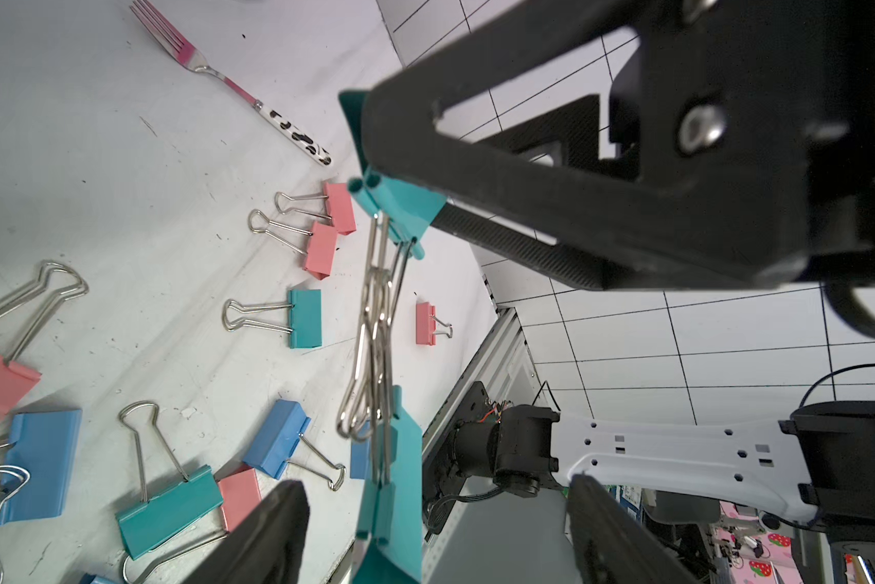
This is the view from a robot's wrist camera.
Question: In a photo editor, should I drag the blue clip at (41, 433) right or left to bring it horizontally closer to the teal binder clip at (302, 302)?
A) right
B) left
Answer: A

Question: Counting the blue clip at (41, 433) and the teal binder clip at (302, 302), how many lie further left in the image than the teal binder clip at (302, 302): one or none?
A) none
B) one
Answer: B

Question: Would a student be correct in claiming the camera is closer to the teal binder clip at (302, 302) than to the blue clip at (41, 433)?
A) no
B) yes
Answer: A

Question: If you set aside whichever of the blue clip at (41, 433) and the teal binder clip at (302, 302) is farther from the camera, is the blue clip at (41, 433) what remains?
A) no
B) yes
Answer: B

